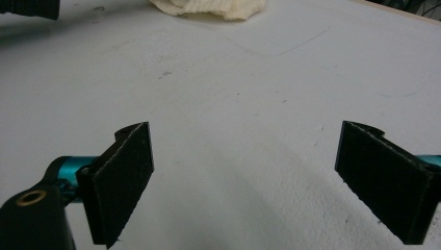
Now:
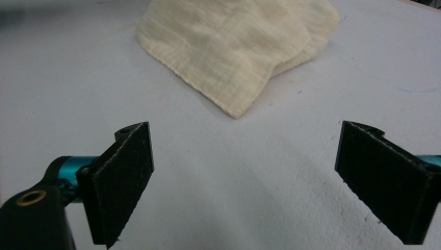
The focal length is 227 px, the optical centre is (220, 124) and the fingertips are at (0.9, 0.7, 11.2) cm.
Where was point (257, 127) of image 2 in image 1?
[244, 136]
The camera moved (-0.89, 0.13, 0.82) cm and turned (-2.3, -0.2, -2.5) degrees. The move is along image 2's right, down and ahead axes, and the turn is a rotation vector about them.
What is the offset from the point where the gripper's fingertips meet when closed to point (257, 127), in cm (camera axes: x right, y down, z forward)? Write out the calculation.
Match in image 1: (244, 136)
Lens distortion: small
Corrected for the turn = (244, 136) rotated by (2.3, 0.2, 2.5) degrees = (244, 128)
Parallax in x = 244 - 257 = -13 px
Pixels from centre = 244 - 220 = 24 px
Depth = (focal length * move right - pixels from centre * move ahead) / parallax = (227 * (-0.89) - 24 * 0.82) / (-13) = (-202.03 - 19.68) / (-13) = -221.71 / (-13) = 17.1 cm
Right of the camera = (x - centre x) * depth / focal length = (257 - 220) * 17.1 / 227 = 2.8 cm
Down from the camera = (y - centre y) * depth / focal length = (127 - 124) * 17.1 / 227 = 0.2 cm
Offset = (right, down, depth) - fingertips = (2.8, 0.2, 17.1) - (0.9, 0.7, 11.2) = (1.9, -0.5, 5.9) cm
Would closing now pinch that exact spot? no
